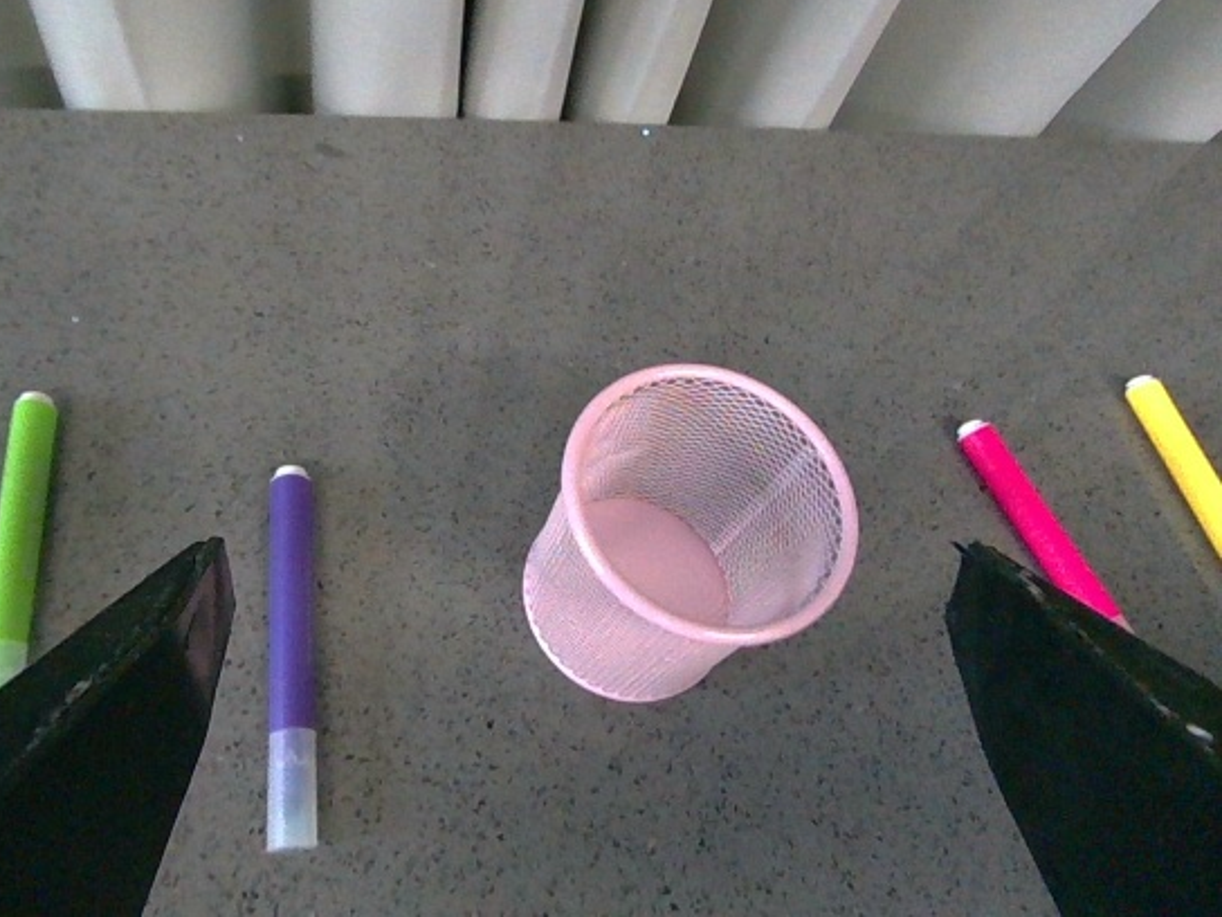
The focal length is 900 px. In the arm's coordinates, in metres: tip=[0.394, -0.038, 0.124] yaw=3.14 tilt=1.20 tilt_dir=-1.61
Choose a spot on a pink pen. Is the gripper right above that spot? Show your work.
Pink pen: at (980, 439)
Spot straight below the gripper: (439, 911)
Gap right in the image ≈ 0.234 m
Gap up in the image ≈ 0.189 m
Image right, in the arm's axes = (cos(yaw), sin(yaw)) = (cos(3.14), sin(3.14)) = (-1.000, 0.002)
Image up, in the arm's axes = (-sin(yaw), cos(yaw)) = (-0.002, -1.000)
Move = gap right × image right + gap up × image up = 0.234 × (-1.000, 0.002) + 0.189 × (-0.002, -1.000) = (-0.234, -0.189) m
Target = tip + move = (0.394, -0.038) + (-0.234, -0.189) = (0.160, -0.227) m
Distance to move = √((-0.234)² + (-0.189)²) = 0.301 m
Lined up (within 0.02 m)? 0.301 ≥ 0.02, so no
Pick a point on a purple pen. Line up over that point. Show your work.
Purple pen: at (290, 491)
Spot straight below the gripper: (439, 911)
Gap right in the image ≈ -0.064 m
Gap up in the image ≈ 0.134 m
Image right, in the arm's axes = (cos(yaw), sin(yaw)) = (cos(3.14), sin(3.14)) = (-1.000, 0.002)
Image up, in the arm's axes = (-sin(yaw), cos(yaw)) = (-0.002, -1.000)
Move = gap right × image right + gap up × image up = -0.064 × (-1.000, 0.002) + 0.134 × (-0.002, -1.000) = (0.064, -0.134) m
Target = tip + move = (0.394, -0.038) + (0.064, -0.134) = (0.458, -0.172) m
Distance to move = √(0.064² + (-0.134)²) = 0.148 m
Lined up already (within 0.02 m)? 0.148 ≥ 0.02, so no
